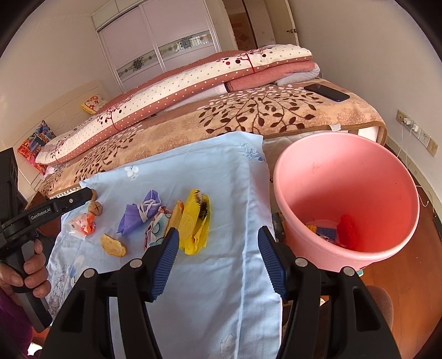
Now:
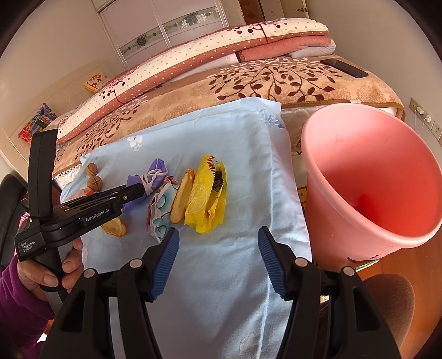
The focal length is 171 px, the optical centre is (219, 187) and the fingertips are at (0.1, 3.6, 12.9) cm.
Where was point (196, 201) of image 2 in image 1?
[184, 229]
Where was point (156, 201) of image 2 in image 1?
[151, 228]
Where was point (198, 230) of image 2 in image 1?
[186, 252]
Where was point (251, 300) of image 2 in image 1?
[229, 308]
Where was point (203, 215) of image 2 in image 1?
[190, 240]
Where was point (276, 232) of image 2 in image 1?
[249, 253]
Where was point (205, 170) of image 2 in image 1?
[192, 202]
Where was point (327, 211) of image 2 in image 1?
[295, 235]
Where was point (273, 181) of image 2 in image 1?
[248, 211]
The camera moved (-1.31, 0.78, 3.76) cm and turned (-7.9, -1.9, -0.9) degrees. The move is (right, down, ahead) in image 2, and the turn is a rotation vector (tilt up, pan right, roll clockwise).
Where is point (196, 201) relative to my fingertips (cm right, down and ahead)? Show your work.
In image 1: (184, 229)
Lens distortion: small
Corrected for the turn = (184, 229) rotated by (7.9, 1.9, 0.9) degrees = (190, 204)
Disparity in x = 190 − 196 = -6 px, too small to triangulate
Depth ≈ 17.1 cm
Right of the camera = (x − centre x) × depth ÷ focal length = (196 − 219) × 17.1 ÷ 171 = -2.3 cm
Down from the camera = (y − centre y) × depth ÷ focal length = (201 − 187) × 17.1 ÷ 171 = 1.4 cm
Offset = (right, down, depth) − fingertips = (-2.3, 1.4, 17.1) − (0.1, 3.6, 12.9) = (-2.4, -2.2, 4.2) cm
Would the fingertips close on that exact spot? no
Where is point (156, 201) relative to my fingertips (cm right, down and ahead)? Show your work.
In image 1: (151, 228)
Lens distortion: small
Corrected for the turn = (151, 228) rotated by (7.9, 1.9, 0.9) degrees = (158, 202)
Disparity in x = 158 − 156 = 2 px, too small to triangulate
Depth ≈ 17.8 cm
Right of the camera ≈ -6.9 cm
Down from the camera ≈ 1.5 cm
Offset = (right, down, depth) − fingertips = (-6.9, 1.5, 17.8) − (0.1, 3.6, 12.9) = (-7.0, -2.1, 4.9) cm
Would the fingertips close on that exact spot? no
